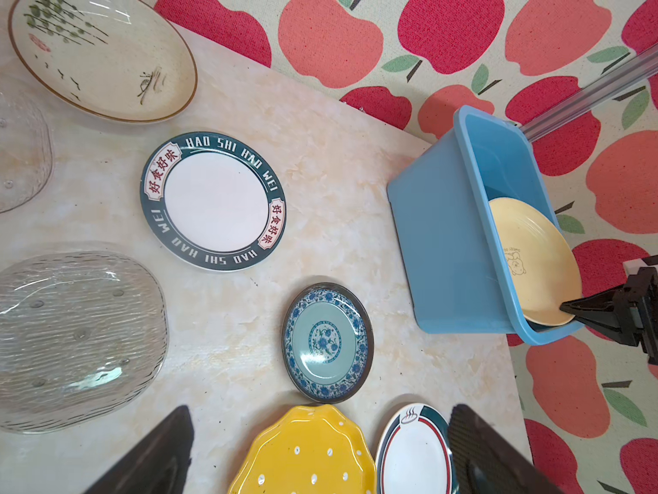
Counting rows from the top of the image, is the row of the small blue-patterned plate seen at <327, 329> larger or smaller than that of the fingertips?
smaller
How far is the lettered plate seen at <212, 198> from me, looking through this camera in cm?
around 38.3 centimeters
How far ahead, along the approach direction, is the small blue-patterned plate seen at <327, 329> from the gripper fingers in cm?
around 26.8 centimeters
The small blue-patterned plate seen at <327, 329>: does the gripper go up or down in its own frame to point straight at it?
down
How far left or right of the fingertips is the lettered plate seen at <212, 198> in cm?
left by 14.2 centimeters
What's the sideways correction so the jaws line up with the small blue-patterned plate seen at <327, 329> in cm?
right by 1.0 centimeters
